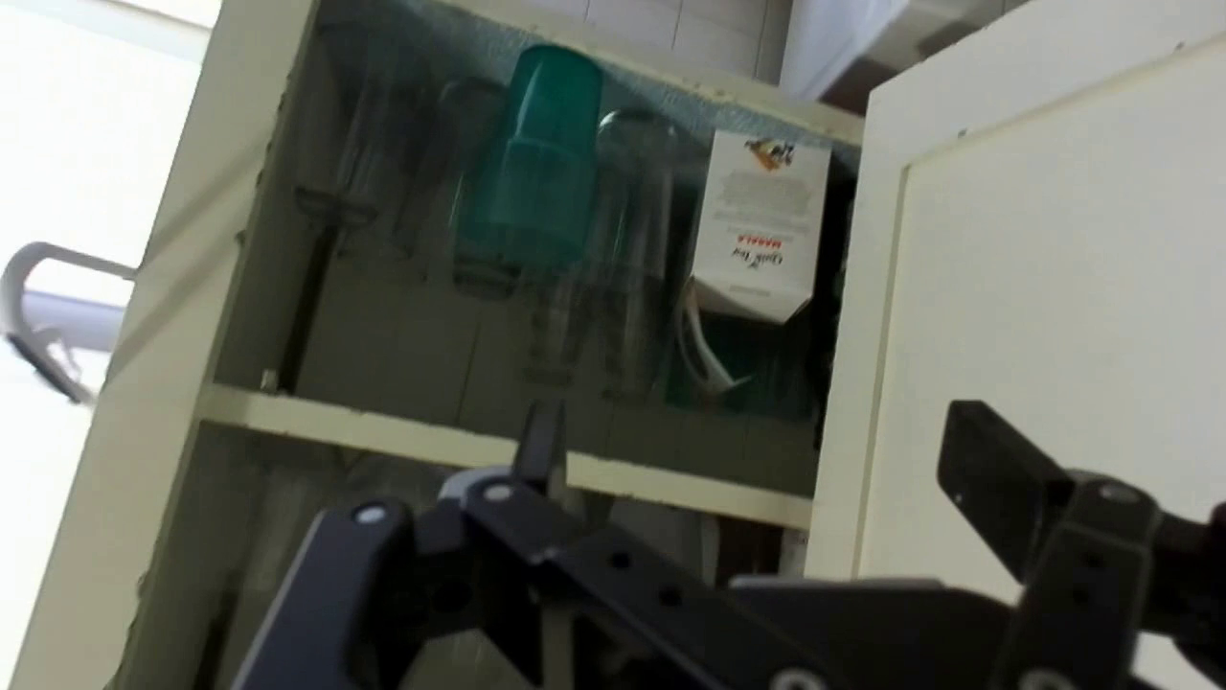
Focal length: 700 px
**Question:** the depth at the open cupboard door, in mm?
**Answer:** 348 millimetres.

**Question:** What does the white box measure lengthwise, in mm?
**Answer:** 143 millimetres.

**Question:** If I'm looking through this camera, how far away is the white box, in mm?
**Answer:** 550 millimetres.

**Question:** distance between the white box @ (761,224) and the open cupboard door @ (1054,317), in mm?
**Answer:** 241 millimetres.

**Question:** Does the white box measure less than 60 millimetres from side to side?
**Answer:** No.

